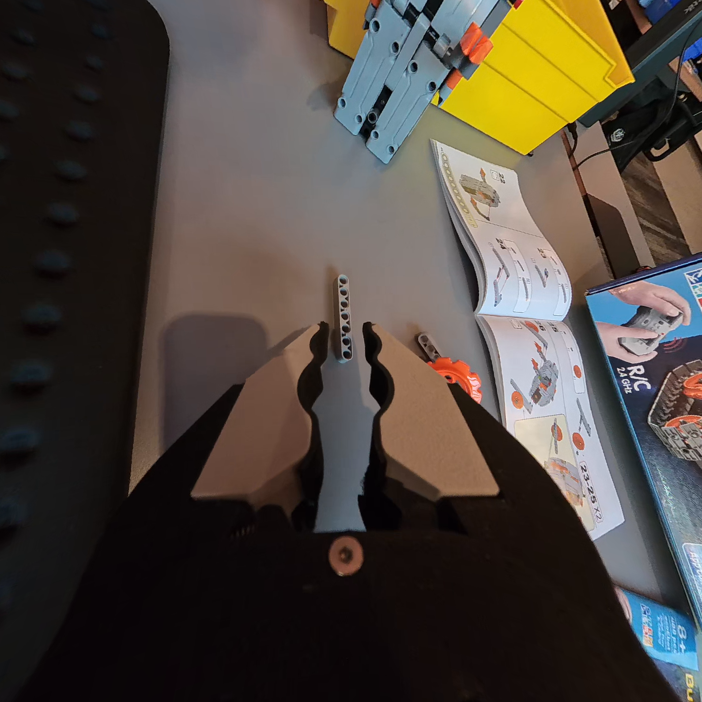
nearest pick (the open instruction booklet near (524, 323), the grey holed beam near (343, 317)): The grey holed beam
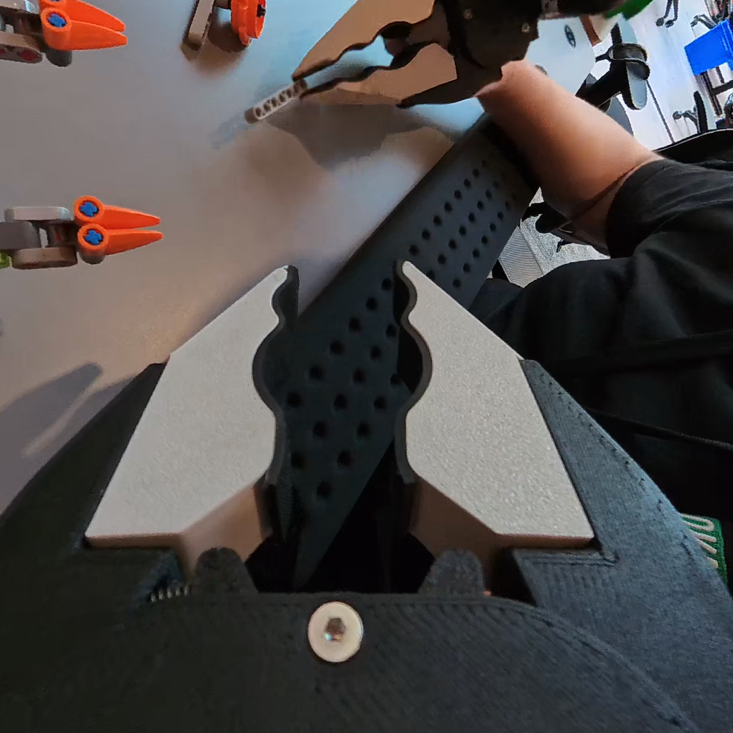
nearest pick (the grey table near (168, 129), the point at (346, 694)): The point at (346, 694)
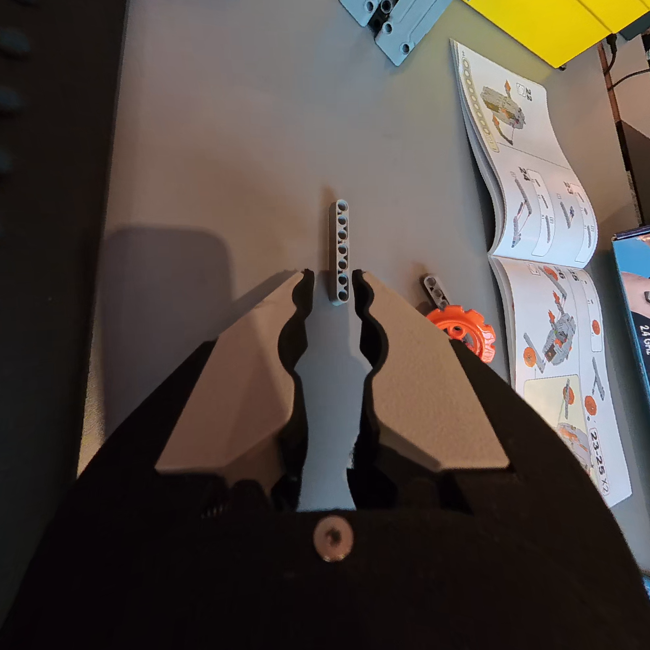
nearest pick (the open instruction booklet near (547, 248), the orange toothed wheel near (459, 325)): The orange toothed wheel
